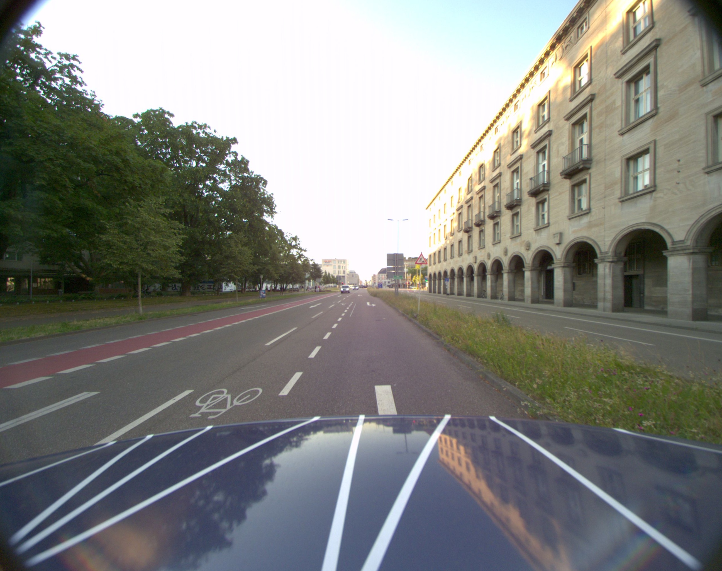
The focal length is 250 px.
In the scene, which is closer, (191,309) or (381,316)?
(381,316)

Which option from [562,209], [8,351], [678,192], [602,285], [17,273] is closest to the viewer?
[8,351]

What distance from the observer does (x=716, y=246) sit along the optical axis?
13.1m

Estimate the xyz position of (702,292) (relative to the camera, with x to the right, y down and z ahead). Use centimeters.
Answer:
(1819, 22, 1357)

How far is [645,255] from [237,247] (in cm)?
3160

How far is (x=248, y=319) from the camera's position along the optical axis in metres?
13.8

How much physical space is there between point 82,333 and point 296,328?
802 centimetres

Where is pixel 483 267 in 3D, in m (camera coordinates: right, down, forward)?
(15.73, -2.66, 32.93)

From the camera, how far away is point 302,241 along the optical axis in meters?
65.3

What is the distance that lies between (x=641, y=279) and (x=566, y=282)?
386 cm

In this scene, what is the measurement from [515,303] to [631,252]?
8348 mm

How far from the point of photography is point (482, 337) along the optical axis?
645cm

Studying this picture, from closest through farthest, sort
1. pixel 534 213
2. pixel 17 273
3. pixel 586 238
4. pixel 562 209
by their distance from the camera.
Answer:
pixel 586 238 < pixel 562 209 < pixel 534 213 < pixel 17 273

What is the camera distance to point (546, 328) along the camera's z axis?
34.3ft

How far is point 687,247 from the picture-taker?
37.7 ft

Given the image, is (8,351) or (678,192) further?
(678,192)

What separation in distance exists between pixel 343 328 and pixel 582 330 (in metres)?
9.47

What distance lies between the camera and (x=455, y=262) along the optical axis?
136ft

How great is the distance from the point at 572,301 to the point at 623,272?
3.65 m

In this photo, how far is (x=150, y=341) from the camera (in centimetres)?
840

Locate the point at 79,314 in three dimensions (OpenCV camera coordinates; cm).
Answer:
(-1639, 154, 1471)

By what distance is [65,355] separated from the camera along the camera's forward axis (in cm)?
684

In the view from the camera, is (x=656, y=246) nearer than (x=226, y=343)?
No
